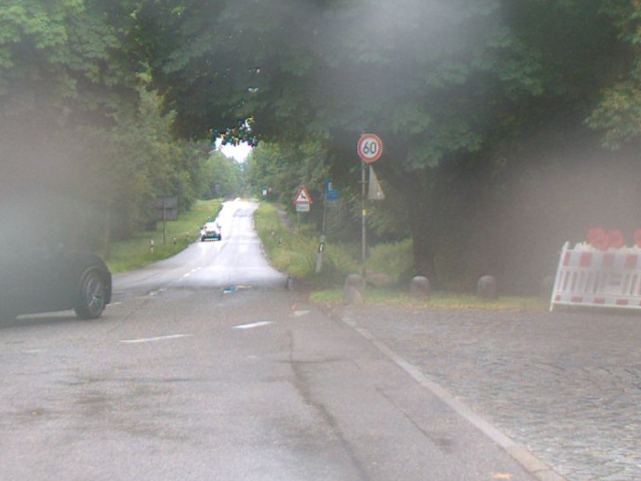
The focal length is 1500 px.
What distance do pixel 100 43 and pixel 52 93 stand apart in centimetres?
656

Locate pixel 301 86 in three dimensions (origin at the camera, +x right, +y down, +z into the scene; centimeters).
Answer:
(-45, -344, 3538)

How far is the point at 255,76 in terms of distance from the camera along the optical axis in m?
36.3

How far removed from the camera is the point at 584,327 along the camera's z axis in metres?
21.1

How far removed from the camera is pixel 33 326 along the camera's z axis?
74.7 feet

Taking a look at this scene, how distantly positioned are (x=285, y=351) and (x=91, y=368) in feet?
10.4

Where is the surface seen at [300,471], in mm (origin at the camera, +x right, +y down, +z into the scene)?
(-126, 1315, 9017)

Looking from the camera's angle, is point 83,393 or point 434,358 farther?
point 434,358

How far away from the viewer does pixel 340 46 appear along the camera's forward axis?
34.9 meters

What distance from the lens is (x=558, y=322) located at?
2214 cm

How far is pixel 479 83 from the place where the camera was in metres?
34.7

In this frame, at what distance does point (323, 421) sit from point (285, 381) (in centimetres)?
313

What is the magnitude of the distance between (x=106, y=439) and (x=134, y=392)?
2774mm

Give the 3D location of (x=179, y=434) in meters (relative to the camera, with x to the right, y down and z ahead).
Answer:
(-1.00, 1.30, 10.60)

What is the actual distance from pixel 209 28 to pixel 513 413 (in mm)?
26132

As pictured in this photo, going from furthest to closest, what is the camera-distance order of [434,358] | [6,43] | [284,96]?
1. [284,96]
2. [6,43]
3. [434,358]

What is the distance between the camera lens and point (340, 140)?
39584mm

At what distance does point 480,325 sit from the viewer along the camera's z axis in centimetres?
2147

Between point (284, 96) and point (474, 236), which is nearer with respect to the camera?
point (284, 96)

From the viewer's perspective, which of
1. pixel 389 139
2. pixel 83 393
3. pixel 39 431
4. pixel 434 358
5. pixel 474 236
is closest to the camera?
pixel 39 431

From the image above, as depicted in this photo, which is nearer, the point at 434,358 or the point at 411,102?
the point at 434,358

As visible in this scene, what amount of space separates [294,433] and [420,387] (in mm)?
3179

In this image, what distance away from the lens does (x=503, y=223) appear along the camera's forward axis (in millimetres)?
56701
